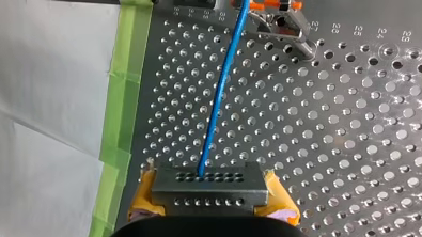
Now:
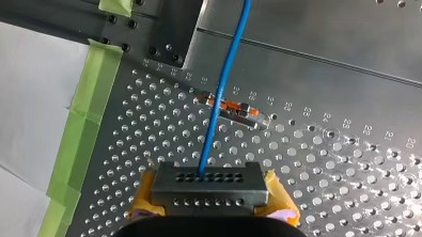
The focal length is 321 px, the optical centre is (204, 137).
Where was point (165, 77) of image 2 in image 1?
[197, 22]
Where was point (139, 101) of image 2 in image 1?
[174, 53]
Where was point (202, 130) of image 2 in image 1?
[243, 72]
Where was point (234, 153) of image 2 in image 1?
[280, 90]
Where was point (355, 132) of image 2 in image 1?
[417, 45]
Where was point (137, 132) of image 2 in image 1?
[176, 86]
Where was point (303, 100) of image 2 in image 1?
[354, 17]
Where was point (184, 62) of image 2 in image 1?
[215, 2]
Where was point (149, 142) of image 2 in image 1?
[189, 94]
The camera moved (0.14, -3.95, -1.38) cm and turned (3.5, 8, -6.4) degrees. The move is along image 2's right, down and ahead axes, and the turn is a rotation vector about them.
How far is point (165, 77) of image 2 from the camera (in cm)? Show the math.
Same point in image 1: (197, 22)
Lens distortion: small
With the camera's turn undone = (197, 22) rotated by (-3.5, -8, 6.4) degrees = (164, 40)
Disparity in y = 40 - 77 = -37 px
Pixels from centre = 40 - 137 = -97 px
Depth = (focal length * move down - pixels from centre * move ahead) / disparity = (321 * (-3.95) - (-97) * (-1.38)) / (-37) = (-1267.95 - 133.86) / (-37) = -1401.81 / (-37) = 37.9 cm
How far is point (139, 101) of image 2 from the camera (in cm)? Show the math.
Same point in image 1: (174, 53)
Lens distortion: small
With the camera's turn undone = (174, 53) rotated by (-3.5, -8, 6.4) degrees = (137, 67)
Disparity in y = 67 - 101 = -34 px
Pixels from centre = 67 - 137 = -70 px
Depth = (focal length * move down - pixels from centre * move ahead) / disparity = (321 * (-3.95) - (-70) * (-1.38)) / (-34) = (-1267.95 - 96.6) / (-34) = -1364.55 / (-34) = 40.1 cm
